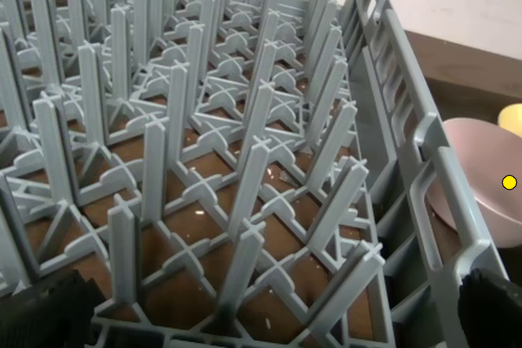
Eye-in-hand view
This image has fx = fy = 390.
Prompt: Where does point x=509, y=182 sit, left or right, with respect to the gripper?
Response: right

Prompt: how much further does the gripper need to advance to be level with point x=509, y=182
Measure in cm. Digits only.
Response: 22.8

